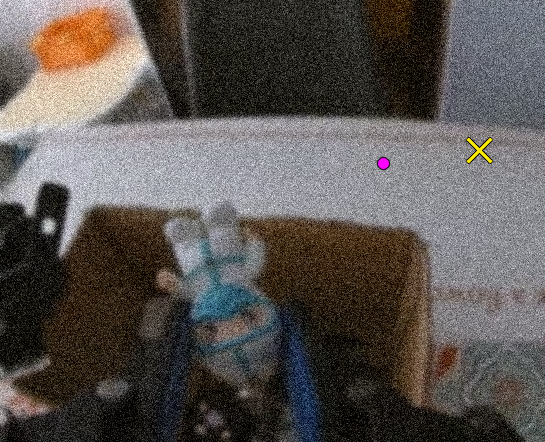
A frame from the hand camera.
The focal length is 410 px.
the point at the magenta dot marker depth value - 19 inches
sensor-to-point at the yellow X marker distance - 18 inches
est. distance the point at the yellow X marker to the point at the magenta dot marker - 5 inches
